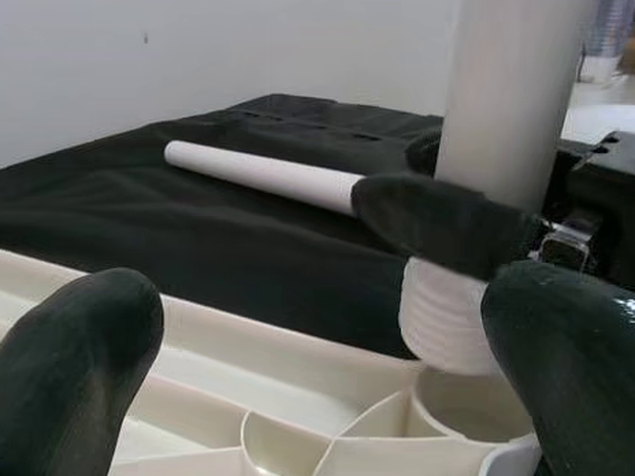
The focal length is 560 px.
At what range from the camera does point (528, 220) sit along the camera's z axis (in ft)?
0.519

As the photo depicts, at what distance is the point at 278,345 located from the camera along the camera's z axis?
9.84 inches

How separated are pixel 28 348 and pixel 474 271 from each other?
0.136 metres

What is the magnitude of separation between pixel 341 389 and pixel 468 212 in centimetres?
11.0

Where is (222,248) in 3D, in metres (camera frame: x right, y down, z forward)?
(-0.065, 0.007, 0.370)

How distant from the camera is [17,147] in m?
0.547

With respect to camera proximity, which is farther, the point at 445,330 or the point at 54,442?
the point at 445,330

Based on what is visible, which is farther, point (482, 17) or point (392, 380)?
point (392, 380)

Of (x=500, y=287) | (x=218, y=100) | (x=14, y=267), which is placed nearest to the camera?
(x=500, y=287)

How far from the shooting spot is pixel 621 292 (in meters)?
0.082

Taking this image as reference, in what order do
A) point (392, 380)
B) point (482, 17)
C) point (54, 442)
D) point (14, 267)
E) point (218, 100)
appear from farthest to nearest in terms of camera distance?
point (218, 100), point (14, 267), point (392, 380), point (482, 17), point (54, 442)

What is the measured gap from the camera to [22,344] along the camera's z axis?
0.212 ft

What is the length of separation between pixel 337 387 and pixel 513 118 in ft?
0.441

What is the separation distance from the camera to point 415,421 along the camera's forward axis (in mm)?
213

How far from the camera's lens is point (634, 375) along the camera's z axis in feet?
0.220

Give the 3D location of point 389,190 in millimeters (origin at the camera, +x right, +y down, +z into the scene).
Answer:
(23, -16, 182)

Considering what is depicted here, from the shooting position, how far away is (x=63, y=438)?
6.0cm

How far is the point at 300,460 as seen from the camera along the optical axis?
7.85 inches

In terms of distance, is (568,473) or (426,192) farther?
(426,192)

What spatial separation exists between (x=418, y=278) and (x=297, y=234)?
7.81 inches

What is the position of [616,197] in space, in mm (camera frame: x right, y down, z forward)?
(84, -11, 161)

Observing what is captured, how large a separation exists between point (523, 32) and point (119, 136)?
54.8 cm

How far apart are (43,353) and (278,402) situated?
0.185 m
